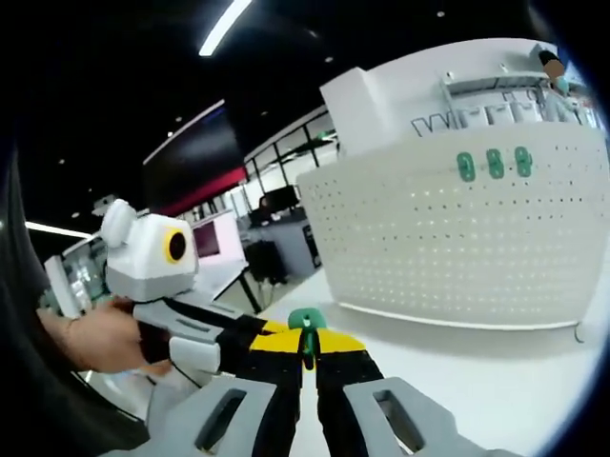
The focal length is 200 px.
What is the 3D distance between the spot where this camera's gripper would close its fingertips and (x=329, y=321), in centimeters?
40.7

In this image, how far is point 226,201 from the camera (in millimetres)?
6059

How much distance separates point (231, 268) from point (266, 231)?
6.691 feet

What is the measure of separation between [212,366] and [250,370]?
2.01 inches

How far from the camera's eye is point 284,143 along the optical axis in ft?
14.23

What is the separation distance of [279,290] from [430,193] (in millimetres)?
2478

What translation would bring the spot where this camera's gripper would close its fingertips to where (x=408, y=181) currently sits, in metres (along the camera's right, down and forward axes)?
(0.154, -0.146, 0.170)

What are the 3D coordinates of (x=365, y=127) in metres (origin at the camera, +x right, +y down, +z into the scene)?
(0.760, -1.450, 2.340)

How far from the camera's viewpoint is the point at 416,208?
0.31 metres

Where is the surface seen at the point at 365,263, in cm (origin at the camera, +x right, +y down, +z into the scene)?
(12.5, 6.1, 43.0)

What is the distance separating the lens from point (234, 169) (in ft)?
2.08

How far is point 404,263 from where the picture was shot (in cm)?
35.9

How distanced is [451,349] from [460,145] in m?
0.36

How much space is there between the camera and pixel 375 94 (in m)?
2.12

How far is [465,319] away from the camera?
29.1cm

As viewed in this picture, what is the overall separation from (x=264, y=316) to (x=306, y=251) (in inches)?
74.10

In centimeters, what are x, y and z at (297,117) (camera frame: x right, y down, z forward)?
(-21.9, -244.5, 366.4)

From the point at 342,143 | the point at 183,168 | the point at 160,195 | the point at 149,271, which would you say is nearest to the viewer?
the point at 149,271

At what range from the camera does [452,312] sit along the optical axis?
31.2 cm

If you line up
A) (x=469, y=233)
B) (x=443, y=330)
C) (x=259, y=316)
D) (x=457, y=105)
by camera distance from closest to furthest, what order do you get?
(x=469, y=233), (x=443, y=330), (x=259, y=316), (x=457, y=105)

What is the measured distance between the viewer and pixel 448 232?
0.28m

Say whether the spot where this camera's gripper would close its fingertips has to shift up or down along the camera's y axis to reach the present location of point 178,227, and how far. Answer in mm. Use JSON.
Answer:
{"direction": "up", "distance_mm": 62}

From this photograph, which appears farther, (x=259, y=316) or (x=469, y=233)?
(x=259, y=316)

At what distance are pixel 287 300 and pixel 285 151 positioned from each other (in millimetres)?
4359

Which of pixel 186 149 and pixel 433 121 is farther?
pixel 433 121

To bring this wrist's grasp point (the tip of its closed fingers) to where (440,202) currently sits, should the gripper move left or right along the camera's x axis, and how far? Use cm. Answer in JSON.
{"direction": "right", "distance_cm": 20.1}
